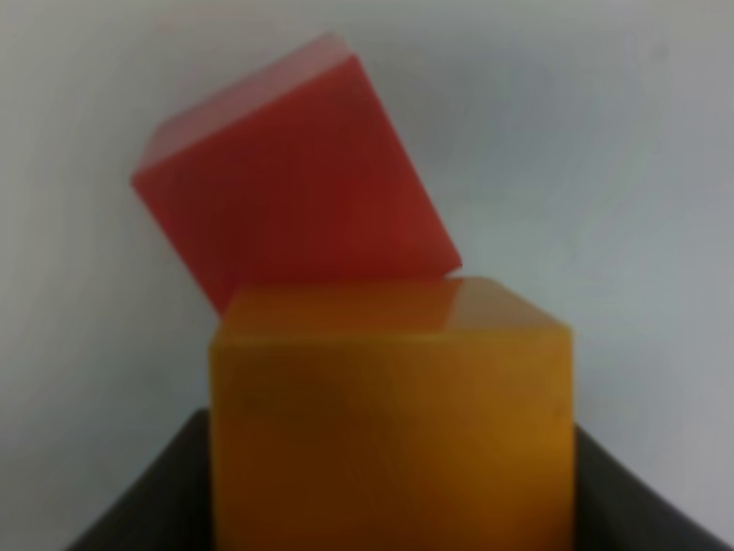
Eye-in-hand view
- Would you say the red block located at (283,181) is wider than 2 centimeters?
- yes
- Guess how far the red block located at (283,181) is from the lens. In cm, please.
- 13 centimeters
